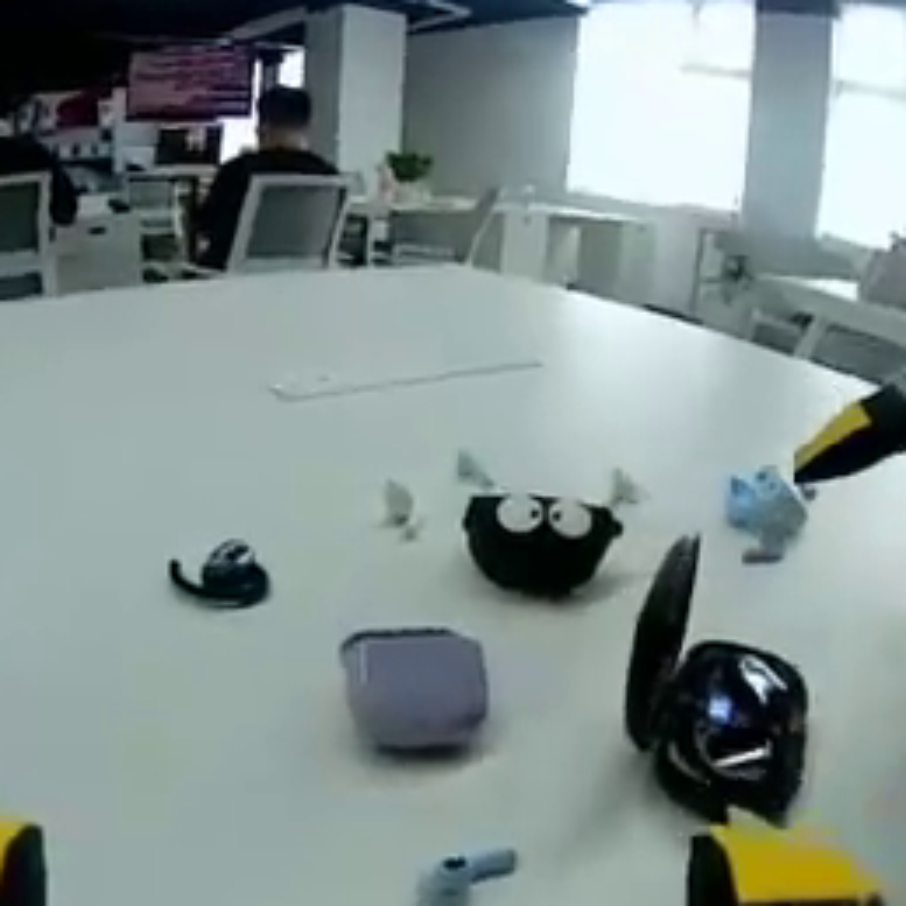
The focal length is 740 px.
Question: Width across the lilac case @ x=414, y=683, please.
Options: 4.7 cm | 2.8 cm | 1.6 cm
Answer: 4.7 cm

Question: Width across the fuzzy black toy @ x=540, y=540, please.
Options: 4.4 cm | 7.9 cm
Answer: 4.4 cm

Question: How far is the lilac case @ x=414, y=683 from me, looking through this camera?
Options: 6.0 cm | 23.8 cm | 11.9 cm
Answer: 23.8 cm

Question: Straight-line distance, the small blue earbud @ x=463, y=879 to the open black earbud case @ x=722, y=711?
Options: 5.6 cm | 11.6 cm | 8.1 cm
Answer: 11.6 cm

